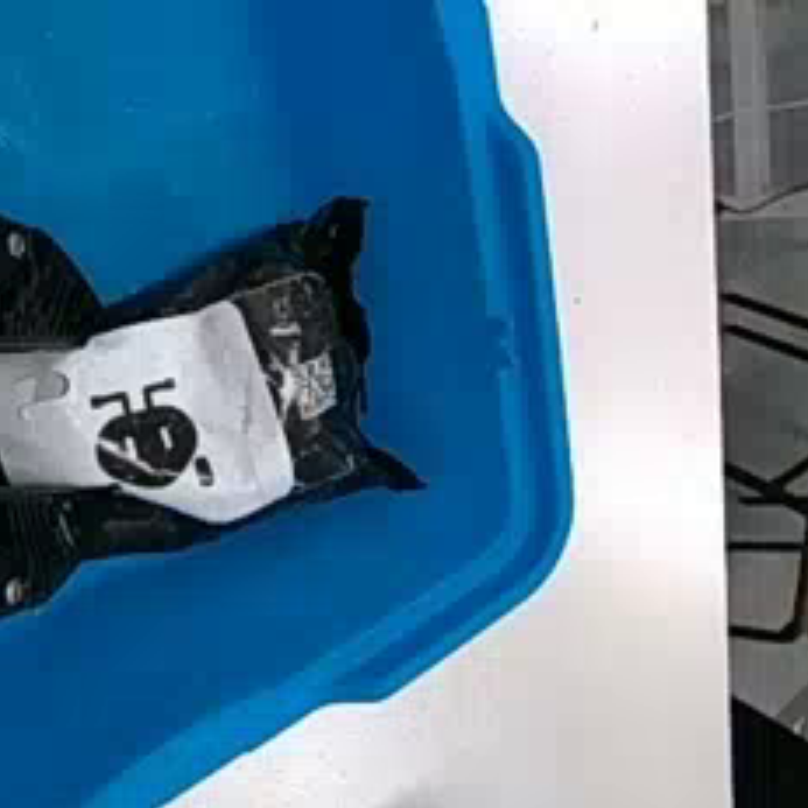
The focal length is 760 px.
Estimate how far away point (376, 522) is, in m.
0.228
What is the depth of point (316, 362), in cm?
20.2
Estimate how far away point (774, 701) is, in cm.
231.1
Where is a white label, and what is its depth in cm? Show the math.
Location: (138, 410)
Edge pixels: (1, 463), (271, 402)
Size in pixels = √((271 − 1)² + (463 − 402)²) = 277 px
Physical size ≈ 6.4 cm
Depth = focal length × physical size ÷ size in pixels = 760 × 6.4 ÷ 277 = 17.6 cm
